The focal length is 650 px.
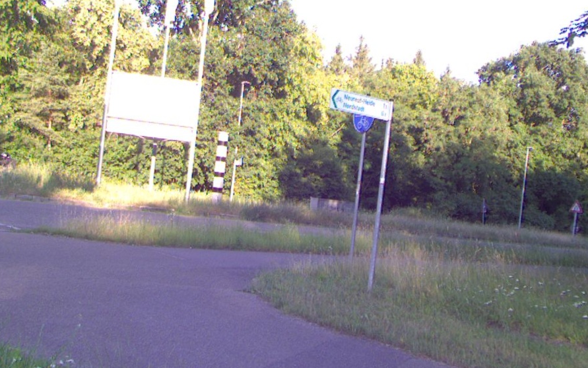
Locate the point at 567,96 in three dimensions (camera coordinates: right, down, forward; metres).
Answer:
(29.71, -9.18, 72.15)

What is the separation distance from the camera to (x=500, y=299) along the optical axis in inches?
363

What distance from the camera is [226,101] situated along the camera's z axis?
47.8 meters

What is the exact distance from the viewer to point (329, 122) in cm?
6169

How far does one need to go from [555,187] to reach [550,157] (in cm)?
347

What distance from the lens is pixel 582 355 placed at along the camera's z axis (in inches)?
260

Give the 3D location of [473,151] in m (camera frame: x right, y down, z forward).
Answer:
(17.30, -2.96, 63.76)

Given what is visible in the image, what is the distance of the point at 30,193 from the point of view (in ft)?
66.3

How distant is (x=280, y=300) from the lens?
7.67m

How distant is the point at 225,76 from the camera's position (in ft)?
166

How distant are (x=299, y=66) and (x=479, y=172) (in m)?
26.1

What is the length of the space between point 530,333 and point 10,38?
4982cm

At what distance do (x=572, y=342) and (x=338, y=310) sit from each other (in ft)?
9.00

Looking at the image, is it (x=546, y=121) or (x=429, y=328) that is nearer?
(x=429, y=328)

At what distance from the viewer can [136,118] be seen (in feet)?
76.9

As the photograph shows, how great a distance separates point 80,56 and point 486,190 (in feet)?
131

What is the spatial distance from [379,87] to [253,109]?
94.9 ft

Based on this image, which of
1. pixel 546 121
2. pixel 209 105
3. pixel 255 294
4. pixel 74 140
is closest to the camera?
pixel 255 294

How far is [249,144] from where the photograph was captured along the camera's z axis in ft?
165

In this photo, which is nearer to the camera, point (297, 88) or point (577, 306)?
point (577, 306)

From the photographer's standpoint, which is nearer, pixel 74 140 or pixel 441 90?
pixel 74 140

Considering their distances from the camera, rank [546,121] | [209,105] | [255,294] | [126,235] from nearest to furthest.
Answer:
[255,294] → [126,235] → [209,105] → [546,121]

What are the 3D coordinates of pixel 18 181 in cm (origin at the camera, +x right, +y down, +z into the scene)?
(-890, -8, 2074)
